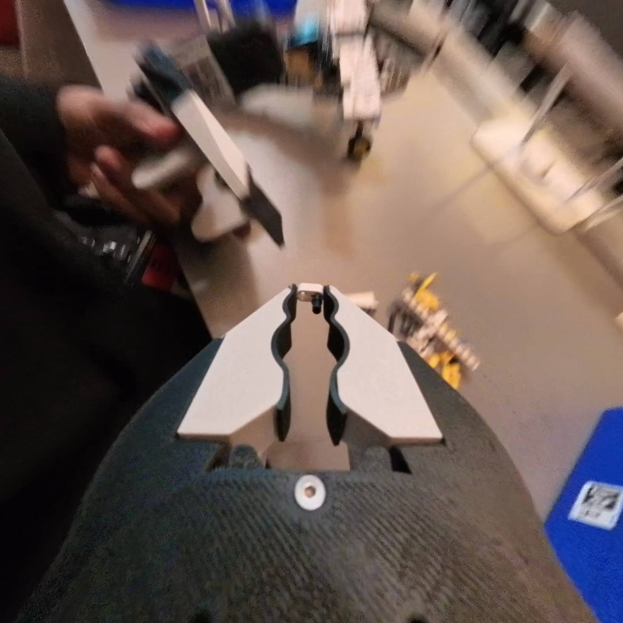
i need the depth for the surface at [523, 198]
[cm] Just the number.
42.1
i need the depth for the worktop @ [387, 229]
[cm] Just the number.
31.3
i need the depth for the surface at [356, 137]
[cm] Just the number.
32.0
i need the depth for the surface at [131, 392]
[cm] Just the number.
21.0
